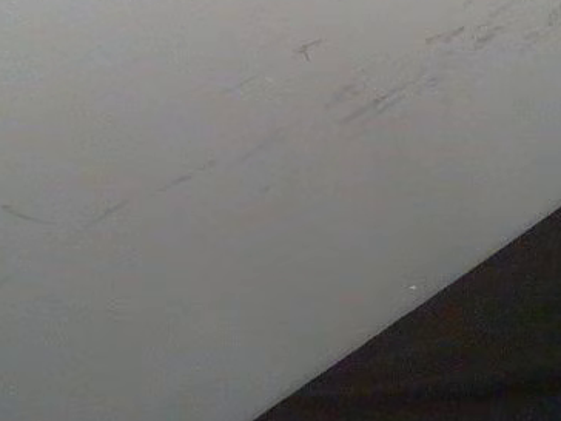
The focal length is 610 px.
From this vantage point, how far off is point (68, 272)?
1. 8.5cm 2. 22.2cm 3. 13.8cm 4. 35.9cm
4. 35.9cm
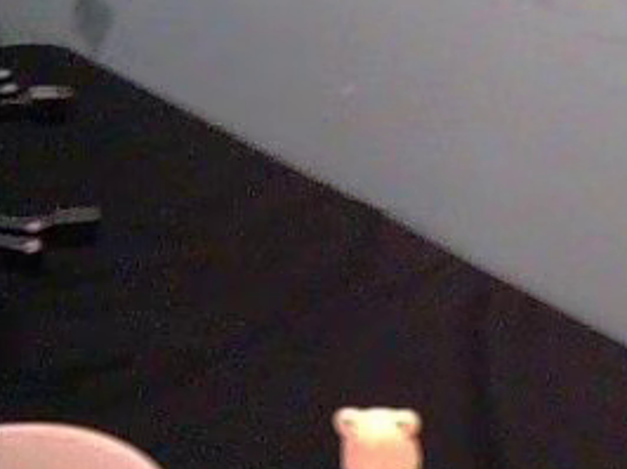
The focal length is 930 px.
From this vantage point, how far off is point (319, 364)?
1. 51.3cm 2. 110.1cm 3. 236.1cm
1. 51.3cm
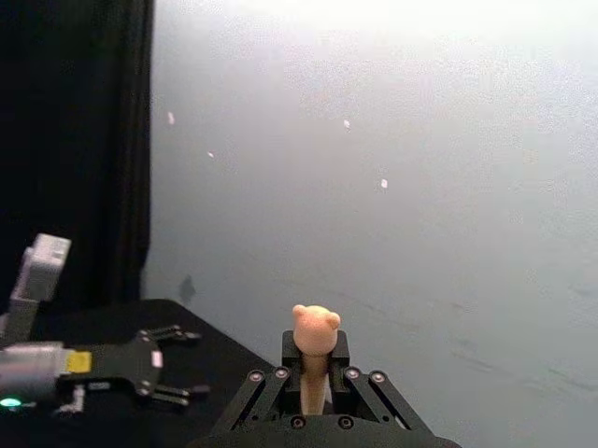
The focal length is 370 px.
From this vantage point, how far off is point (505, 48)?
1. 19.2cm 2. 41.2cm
2. 41.2cm
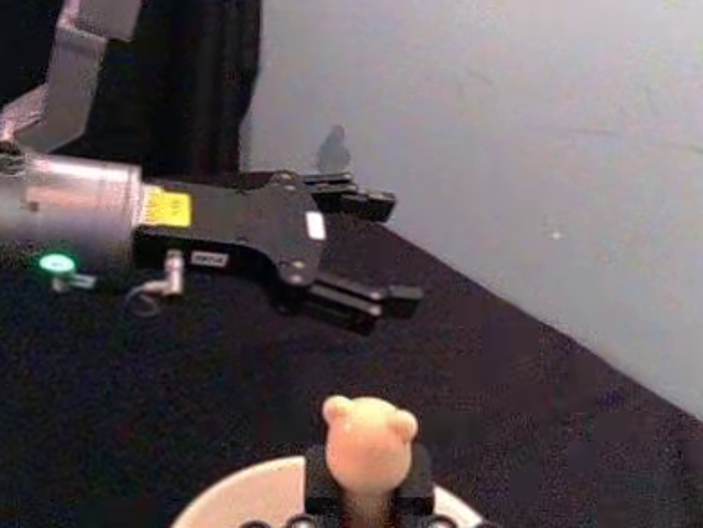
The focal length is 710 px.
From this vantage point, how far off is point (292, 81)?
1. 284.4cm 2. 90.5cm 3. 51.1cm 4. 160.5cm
2. 90.5cm
